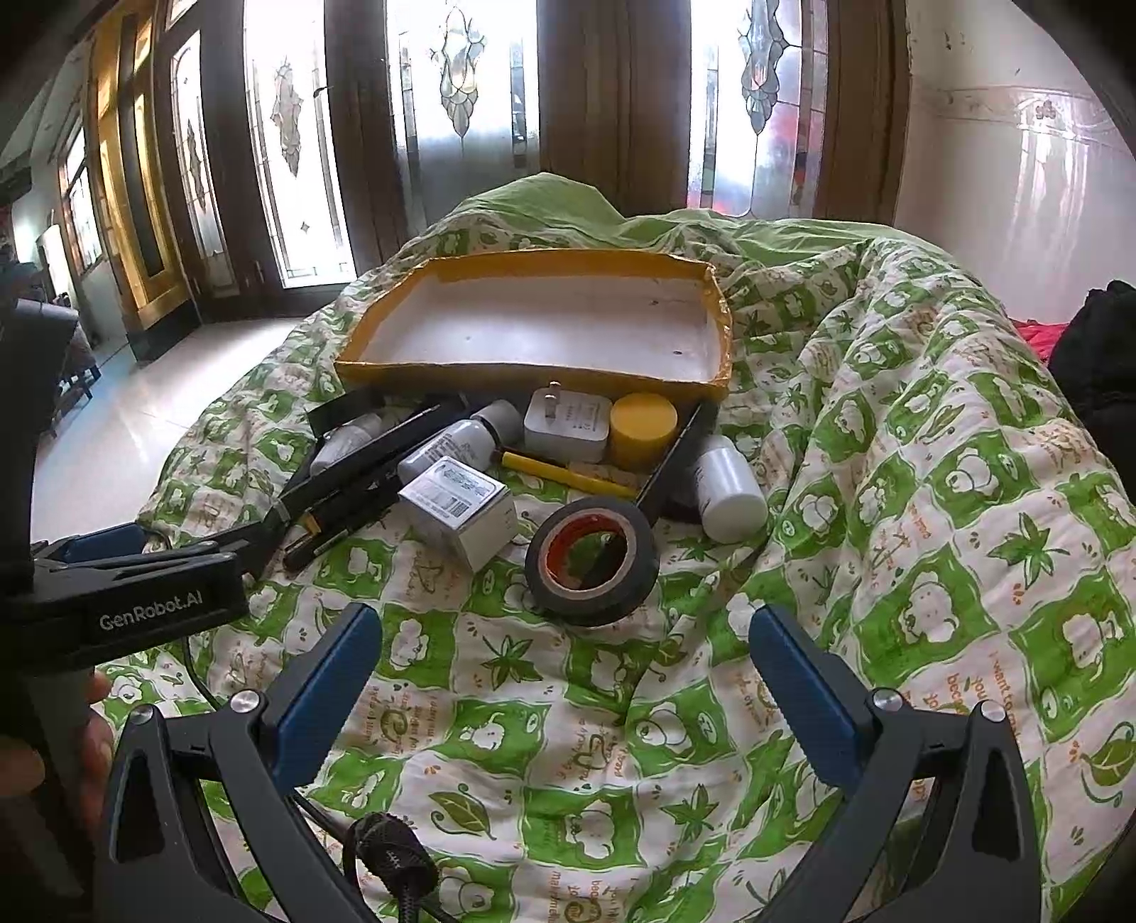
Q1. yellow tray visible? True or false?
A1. true

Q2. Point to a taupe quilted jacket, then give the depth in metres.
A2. No taupe quilted jacket in view, so I can't say.

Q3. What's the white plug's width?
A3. 0.051 m

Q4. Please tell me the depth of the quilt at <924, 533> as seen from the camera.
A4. 0.111 m

